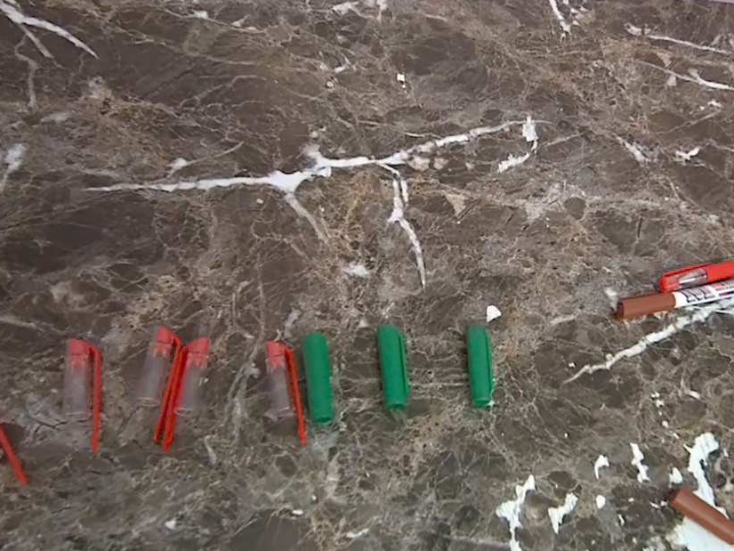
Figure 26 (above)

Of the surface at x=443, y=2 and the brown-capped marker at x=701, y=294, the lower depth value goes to the brown-capped marker at x=701, y=294.
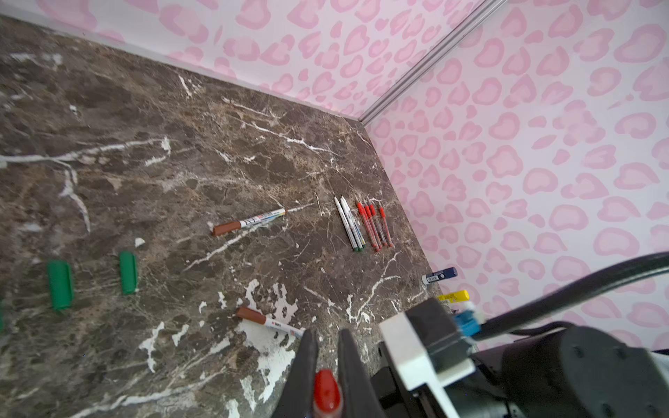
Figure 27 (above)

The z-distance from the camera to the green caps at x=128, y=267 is 25.1 cm.
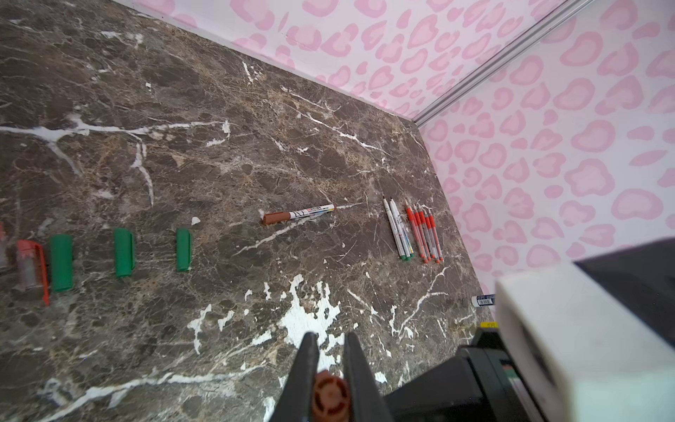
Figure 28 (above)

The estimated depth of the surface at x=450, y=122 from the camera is 80.2 cm.
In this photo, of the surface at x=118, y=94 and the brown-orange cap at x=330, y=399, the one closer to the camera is the brown-orange cap at x=330, y=399.
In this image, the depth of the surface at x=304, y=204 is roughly 38.8 cm.
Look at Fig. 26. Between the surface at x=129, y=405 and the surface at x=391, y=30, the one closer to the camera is the surface at x=129, y=405.
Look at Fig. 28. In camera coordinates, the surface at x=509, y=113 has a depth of 68.6 cm.
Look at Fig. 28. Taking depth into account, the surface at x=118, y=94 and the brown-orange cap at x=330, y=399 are 36.1 cm apart.
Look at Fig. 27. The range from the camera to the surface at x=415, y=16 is 59.8 cm.
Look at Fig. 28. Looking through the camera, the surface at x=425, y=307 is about 49.8 cm away.
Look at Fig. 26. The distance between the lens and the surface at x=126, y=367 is 32.0 cm.
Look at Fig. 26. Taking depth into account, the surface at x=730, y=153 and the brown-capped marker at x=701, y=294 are 14.5 cm apart.
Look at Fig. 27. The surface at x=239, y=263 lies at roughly 34.5 cm from the camera.
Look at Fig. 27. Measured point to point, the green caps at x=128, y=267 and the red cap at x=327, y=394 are 27.8 cm apart.
